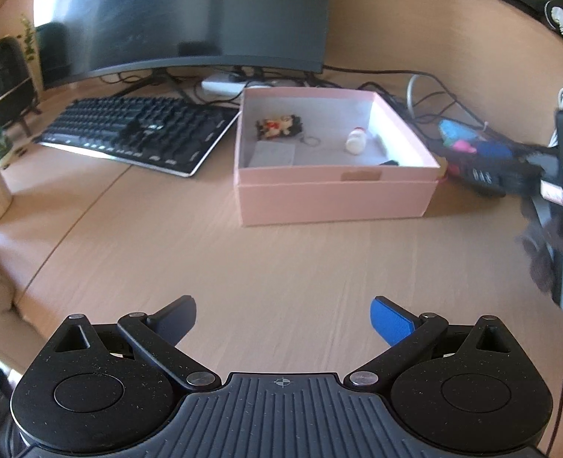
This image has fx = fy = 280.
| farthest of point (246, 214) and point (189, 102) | point (189, 102) |
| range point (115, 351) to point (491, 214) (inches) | 16 |
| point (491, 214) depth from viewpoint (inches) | 11 |
